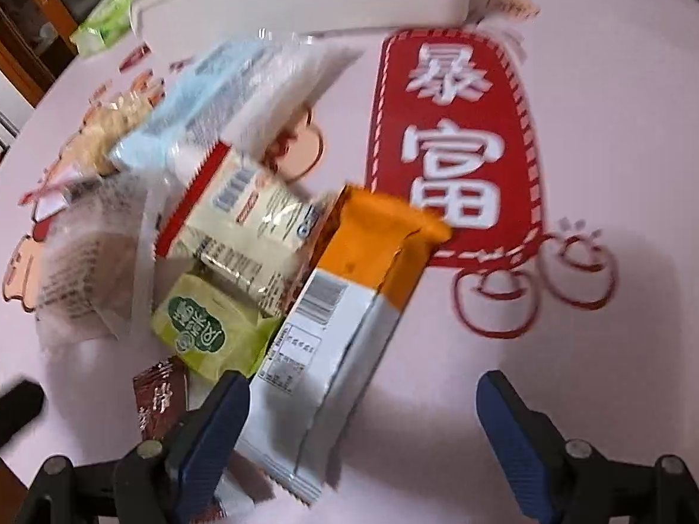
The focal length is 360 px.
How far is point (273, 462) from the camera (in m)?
0.118
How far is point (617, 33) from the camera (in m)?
0.211
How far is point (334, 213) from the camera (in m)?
0.158
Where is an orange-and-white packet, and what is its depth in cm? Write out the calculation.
Location: (317, 368)
Endpoints: (287, 317), (377, 362)
Size in pixels = √((377 − 287)² + (362 − 317)²) = 101 px
Real size ≈ 3.9 cm
Distance from the camera = focal length × real size / size in pixels = 360 × 3.9 / 101 = 13.9 cm
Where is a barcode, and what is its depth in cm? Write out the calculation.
Location: (320, 299)
Endpoints: (309, 318), (331, 277)
Size in pixels = √((331 − 309)² + (318 − 277)²) = 47 px
Real size ≈ 1.8 cm
Distance from the camera = focal length × real size / size in pixels = 360 × 1.8 / 47 = 13.8 cm
